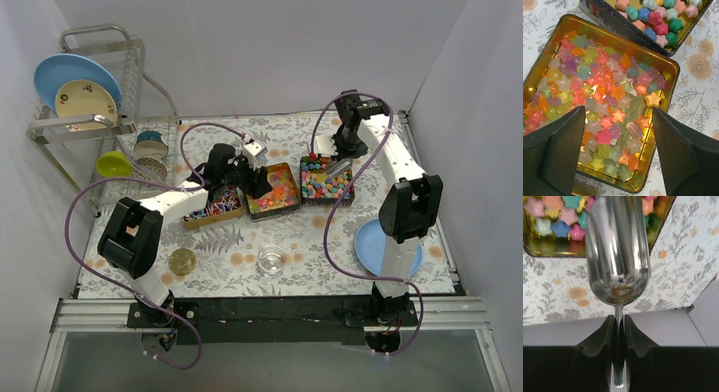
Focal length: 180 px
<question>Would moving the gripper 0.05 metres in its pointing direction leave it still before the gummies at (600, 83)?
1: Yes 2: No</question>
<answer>1</answer>
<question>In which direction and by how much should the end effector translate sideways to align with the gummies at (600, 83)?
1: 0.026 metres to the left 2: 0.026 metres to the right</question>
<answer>1</answer>
